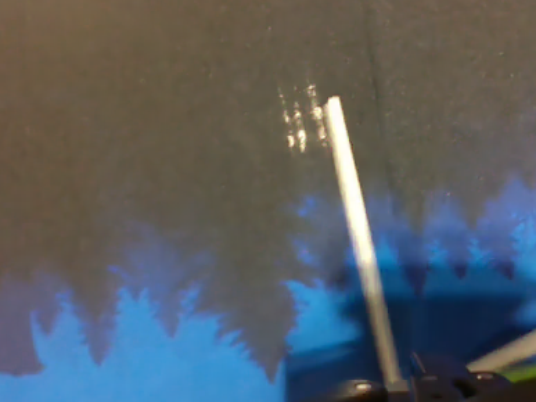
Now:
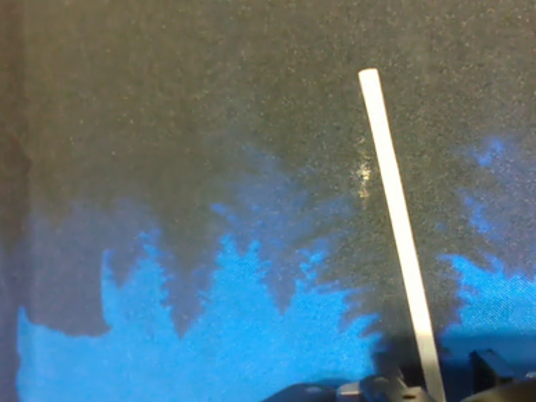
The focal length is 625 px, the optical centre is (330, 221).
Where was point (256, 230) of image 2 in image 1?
[146, 281]
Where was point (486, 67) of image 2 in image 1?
[296, 146]
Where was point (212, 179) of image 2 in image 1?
[107, 248]
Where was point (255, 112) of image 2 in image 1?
[133, 195]
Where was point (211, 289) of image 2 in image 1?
[117, 328]
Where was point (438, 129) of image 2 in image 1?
[268, 194]
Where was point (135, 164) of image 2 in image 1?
[45, 243]
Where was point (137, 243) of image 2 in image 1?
[56, 302]
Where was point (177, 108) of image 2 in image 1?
[72, 198]
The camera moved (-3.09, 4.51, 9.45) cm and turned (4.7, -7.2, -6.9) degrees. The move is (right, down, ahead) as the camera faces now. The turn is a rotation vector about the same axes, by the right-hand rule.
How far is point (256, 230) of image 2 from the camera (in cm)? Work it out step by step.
In image 1: (146, 281)
Lens distortion: small
Corrected for the turn = (146, 281) rotated by (-4.7, 7.2, 6.9) degrees = (218, 313)
Shift in y = 313 − 230 = 83 px
Pixels from centre = 313 − 221 = 92 px
Depth = (focal length × move down − pixels from centre × move ahead) / shift = (625 × 4.51 − 92 × 9.45) / 83 = (2818.75 − 869.4) / 83 = 1949.35 / 83 = 23.5 cm
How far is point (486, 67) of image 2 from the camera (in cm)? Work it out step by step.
In image 1: (296, 146)
Lens distortion: small
Corrected for the turn = (296, 146) rotated by (-4.7, 7.2, 6.9) degrees = (381, 199)
Shift in y = 199 − 67 = 132 px
Pixels from centre = 199 − 221 = -22 px
Depth = (focal length × move down − pixels from centre × move ahead) / shift = (625 × 4.51 − (-22) × 9.45) / 132 = (2818.75 − (-207.9)) / 132 = 3026.65 / 132 = 22.9 cm
